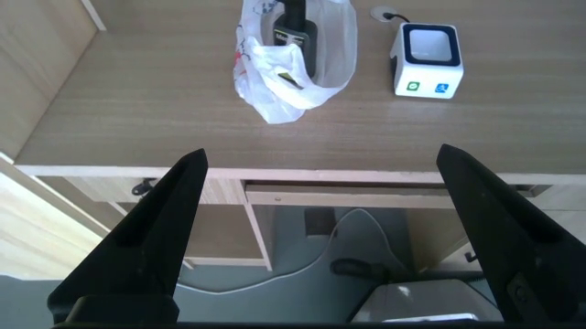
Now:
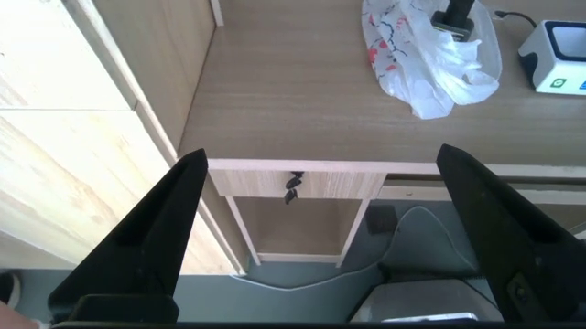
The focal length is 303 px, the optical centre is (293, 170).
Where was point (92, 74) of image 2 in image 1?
out of view
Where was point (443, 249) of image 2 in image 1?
[378, 251]
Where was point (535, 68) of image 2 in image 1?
[395, 71]
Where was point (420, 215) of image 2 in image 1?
[359, 217]
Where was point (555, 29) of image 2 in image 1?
[412, 32]
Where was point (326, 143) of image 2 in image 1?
[165, 150]
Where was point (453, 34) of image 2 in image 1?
[295, 37]
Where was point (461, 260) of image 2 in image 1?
[395, 263]
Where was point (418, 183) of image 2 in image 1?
[281, 188]
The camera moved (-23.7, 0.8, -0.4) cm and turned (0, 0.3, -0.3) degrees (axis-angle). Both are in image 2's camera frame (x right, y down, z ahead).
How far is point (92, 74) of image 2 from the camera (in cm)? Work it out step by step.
In image 1: out of view, so can't triangulate
Depth by eye ≈ 28.2 cm
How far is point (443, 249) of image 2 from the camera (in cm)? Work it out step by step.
In image 1: (378, 251)
Lens distortion: small
With the camera's turn undone = (378, 251) rotated by (0, -0.3, 0.3) degrees = (376, 251)
Parallax in x = 376 - 443 = -67 px
Pixels from centre = 376 - 293 = 83 px
Depth = (focal length · move right - pixels from centre · move ahead) / parallax = (303 · (-23.7) - 83 · (-0.4)) / (-67) = (-7181.1 - (-33.2)) / (-67) = -7147.9 / (-67) = 106.7 cm
